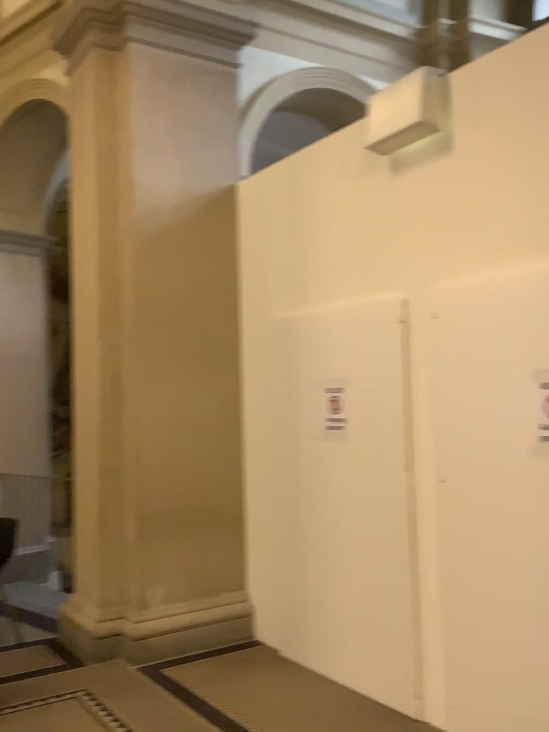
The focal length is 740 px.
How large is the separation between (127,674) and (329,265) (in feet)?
8.61

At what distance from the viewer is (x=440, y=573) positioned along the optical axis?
11.7 feet

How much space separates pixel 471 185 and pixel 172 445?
8.24ft

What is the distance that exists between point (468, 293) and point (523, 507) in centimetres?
99

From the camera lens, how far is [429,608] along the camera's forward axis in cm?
360

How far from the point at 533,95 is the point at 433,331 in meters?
1.13

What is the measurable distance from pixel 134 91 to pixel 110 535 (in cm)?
293

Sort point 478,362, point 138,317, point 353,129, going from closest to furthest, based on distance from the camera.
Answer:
point 478,362 < point 353,129 < point 138,317

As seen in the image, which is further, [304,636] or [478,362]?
[304,636]

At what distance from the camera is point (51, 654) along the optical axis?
4439mm

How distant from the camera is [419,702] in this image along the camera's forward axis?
364cm

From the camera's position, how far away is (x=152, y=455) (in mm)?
4757

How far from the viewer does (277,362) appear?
470 centimetres

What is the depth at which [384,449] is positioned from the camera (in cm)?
387

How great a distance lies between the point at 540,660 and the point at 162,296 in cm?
305

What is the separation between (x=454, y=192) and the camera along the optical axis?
352cm

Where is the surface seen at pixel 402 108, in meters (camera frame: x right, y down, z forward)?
(0.62, -1.25, 3.60)

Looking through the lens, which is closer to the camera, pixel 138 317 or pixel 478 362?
pixel 478 362

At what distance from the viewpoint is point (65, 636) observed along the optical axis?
4506 millimetres

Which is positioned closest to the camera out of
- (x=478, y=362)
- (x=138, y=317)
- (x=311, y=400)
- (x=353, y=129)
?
(x=478, y=362)

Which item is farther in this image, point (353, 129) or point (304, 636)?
point (304, 636)

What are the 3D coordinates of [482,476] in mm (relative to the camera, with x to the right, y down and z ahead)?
(927, 495, 3332)

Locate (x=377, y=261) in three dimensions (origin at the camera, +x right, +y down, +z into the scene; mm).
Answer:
(553, -559, 3966)
